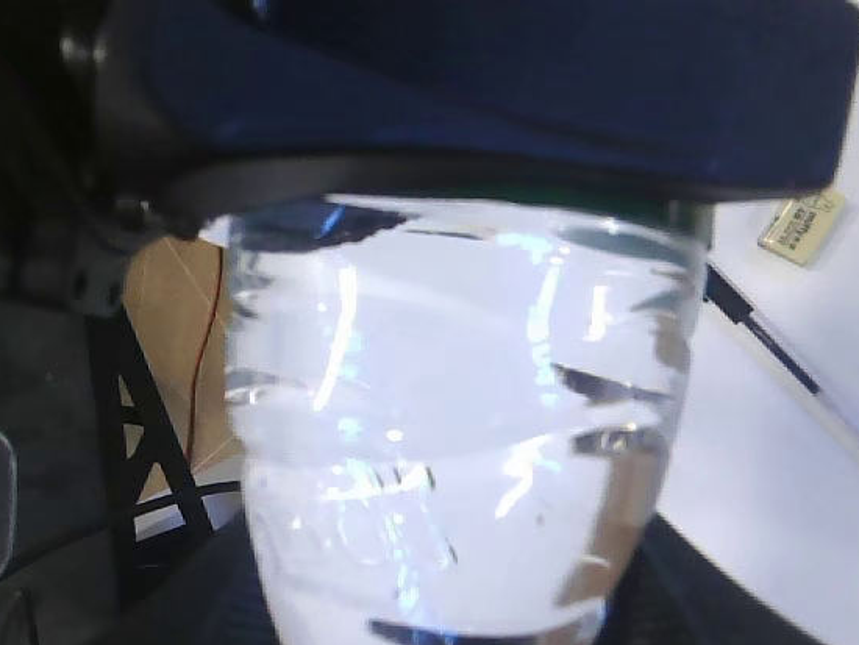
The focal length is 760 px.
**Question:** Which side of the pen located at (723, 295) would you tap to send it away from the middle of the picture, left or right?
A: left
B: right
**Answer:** A

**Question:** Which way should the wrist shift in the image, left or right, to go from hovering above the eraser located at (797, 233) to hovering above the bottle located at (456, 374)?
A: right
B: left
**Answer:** B

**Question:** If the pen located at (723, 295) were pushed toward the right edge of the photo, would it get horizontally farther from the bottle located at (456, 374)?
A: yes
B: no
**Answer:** A

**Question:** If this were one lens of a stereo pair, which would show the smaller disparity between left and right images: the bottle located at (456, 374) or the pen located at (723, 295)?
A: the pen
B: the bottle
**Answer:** A

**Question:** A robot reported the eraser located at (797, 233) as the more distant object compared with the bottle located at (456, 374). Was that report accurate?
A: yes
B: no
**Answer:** A

